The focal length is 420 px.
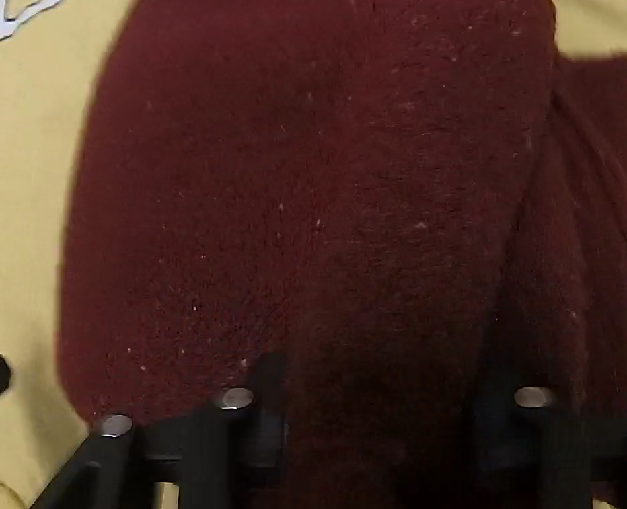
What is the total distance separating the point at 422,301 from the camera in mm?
92

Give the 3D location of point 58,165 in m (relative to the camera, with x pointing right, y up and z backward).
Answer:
(-0.197, 0.060, -0.269)

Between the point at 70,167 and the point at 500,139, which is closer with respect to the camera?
the point at 500,139

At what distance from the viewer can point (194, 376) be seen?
5.64 inches

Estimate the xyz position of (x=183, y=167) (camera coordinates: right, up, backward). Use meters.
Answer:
(-0.052, 0.033, -0.155)

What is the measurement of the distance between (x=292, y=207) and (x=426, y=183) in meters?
0.053

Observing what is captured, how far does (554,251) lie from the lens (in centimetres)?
10.3

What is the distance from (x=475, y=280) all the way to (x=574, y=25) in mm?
168

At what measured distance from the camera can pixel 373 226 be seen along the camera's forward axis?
10.1cm

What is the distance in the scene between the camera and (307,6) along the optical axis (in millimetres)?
145

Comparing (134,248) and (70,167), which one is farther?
(70,167)

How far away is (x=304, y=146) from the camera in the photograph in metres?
0.139

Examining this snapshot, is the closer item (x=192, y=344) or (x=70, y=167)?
(x=192, y=344)

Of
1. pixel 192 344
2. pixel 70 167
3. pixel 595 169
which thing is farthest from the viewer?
pixel 70 167

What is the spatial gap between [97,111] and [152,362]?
0.122 m

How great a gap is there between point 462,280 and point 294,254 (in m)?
0.060

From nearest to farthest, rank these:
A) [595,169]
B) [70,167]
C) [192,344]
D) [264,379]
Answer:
[264,379]
[595,169]
[192,344]
[70,167]

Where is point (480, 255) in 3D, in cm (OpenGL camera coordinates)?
(3.9, -0.1, -9.3)

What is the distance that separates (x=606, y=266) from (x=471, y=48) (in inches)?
3.29

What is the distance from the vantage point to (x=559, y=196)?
10.7 cm

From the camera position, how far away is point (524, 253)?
0.337ft

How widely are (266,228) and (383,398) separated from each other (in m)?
0.074

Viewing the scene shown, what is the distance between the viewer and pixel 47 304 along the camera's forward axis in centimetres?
26.3
